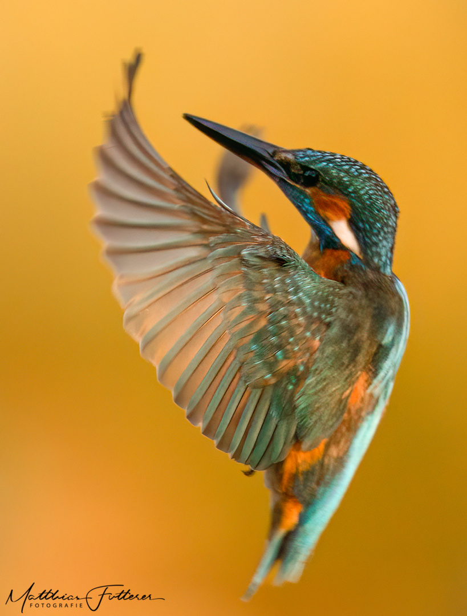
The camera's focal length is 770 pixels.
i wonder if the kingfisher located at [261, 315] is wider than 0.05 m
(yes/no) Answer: Yes
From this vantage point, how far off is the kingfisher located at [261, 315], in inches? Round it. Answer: Approx. 9 in
